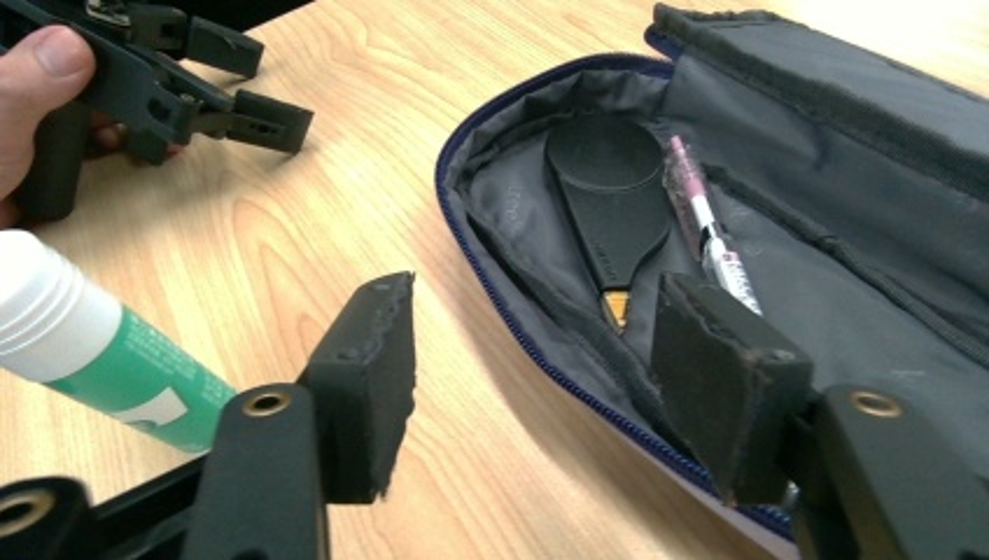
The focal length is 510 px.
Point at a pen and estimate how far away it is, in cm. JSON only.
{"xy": [710, 241], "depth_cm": 17.9}
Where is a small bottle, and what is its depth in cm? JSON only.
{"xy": [80, 346], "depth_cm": 11.8}
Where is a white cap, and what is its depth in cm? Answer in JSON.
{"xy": [59, 313], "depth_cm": 11.2}
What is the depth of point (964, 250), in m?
0.152
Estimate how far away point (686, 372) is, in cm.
8.7
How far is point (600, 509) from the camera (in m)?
0.151
